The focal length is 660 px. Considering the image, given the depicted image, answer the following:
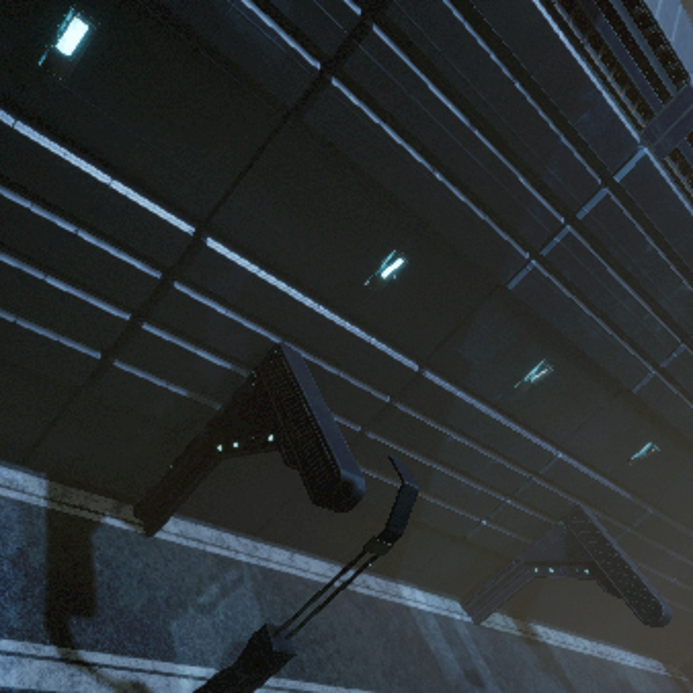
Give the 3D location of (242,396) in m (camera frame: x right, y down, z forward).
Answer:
(-2.01, 0.96, 12.35)

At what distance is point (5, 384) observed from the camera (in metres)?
11.0

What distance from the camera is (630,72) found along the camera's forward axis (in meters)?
12.3

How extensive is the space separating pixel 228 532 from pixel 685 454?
558 inches

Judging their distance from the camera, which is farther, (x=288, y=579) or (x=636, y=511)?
(x=636, y=511)

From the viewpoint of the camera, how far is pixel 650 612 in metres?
17.7

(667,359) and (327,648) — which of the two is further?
(667,359)

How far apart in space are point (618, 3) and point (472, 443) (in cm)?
975

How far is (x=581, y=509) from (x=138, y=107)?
16.7 meters

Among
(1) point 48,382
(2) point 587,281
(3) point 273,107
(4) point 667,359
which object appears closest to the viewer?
(3) point 273,107

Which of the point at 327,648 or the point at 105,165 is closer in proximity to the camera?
the point at 105,165

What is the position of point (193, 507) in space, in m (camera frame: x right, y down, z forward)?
(-3.50, 3.65, 14.59)

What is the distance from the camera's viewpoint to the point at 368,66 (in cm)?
996

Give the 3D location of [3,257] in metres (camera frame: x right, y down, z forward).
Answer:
(-5.25, -1.36, 9.54)

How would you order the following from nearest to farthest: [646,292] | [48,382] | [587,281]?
[48,382] → [587,281] → [646,292]

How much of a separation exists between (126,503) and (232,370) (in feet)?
13.0

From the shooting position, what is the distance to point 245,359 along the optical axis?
487 inches

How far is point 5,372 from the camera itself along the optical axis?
35.7 ft

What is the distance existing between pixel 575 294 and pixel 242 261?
773 centimetres

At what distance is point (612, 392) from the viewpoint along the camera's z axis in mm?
17662

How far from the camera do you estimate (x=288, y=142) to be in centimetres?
1040

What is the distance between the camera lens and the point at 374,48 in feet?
32.2

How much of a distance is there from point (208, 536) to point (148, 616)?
3.09 meters
